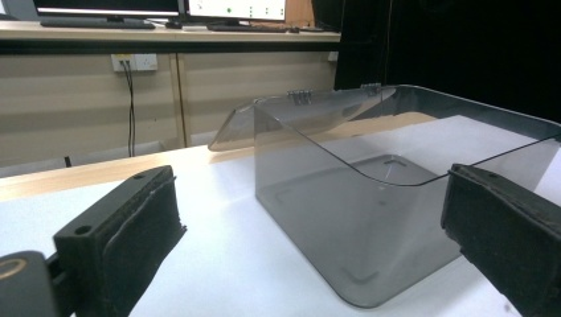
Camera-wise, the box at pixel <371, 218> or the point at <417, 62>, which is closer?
the box at pixel <371, 218>
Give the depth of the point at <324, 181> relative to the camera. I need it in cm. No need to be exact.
18 cm
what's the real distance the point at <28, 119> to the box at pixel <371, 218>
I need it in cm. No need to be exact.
139 cm
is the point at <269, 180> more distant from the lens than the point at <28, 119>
no
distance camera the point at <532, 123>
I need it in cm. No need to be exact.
26 cm
